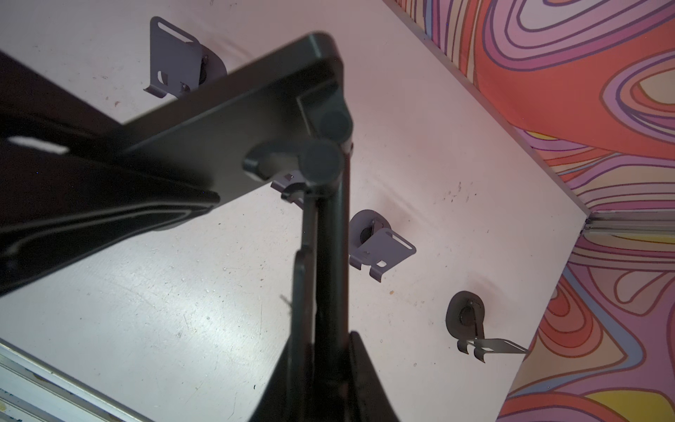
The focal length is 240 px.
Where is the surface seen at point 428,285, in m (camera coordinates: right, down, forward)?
(0.183, 0.125, 0.422)

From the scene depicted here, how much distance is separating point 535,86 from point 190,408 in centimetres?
74.1

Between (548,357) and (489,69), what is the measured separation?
1.787 ft

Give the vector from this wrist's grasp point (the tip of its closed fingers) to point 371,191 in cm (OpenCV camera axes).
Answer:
(7.6, -8.1, 30.8)

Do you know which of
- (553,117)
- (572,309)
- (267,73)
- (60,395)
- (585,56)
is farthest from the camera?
(572,309)

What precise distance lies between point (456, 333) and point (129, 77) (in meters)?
0.64

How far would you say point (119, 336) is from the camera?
31.5 cm

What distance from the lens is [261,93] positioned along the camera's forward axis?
0.08 meters

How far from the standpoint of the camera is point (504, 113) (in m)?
0.49

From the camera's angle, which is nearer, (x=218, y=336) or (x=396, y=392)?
(x=218, y=336)

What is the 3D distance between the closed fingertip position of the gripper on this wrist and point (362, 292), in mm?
314

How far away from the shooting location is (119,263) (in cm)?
31.7

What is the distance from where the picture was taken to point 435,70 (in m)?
0.44

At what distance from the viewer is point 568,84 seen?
1.292ft

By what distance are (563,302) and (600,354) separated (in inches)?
4.22

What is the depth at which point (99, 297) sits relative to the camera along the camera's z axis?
12.25 inches

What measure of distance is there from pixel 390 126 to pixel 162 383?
0.50m

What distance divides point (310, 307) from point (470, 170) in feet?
1.58

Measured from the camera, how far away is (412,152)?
0.42m

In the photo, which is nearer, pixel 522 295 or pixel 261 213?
pixel 261 213

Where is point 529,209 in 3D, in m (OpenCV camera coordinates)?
(0.414, -0.002, 0.480)

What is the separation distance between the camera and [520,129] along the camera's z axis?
49.3cm

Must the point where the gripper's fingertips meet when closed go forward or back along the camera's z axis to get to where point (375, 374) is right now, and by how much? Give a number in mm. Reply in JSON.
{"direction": "back", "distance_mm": 25}

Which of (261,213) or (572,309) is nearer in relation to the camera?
(261,213)

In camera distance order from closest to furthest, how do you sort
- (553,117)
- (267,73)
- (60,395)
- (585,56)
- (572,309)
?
1. (267,73)
2. (60,395)
3. (585,56)
4. (553,117)
5. (572,309)

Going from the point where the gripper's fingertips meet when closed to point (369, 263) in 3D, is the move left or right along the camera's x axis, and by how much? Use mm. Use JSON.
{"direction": "right", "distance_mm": 65}

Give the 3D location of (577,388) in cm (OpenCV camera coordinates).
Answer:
(44.7, 29.3, 42.0)
